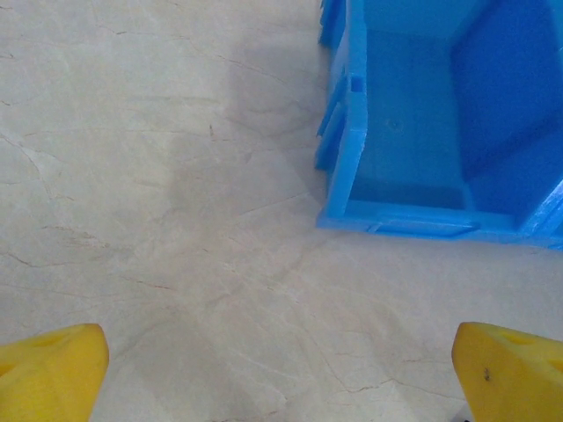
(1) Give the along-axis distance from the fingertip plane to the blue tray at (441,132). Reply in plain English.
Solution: Roughly 10.2 in.
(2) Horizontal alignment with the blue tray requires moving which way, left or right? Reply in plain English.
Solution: Right, as far as I can tell.
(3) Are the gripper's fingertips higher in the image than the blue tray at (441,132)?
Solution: No.
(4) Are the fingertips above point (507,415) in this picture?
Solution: Yes.
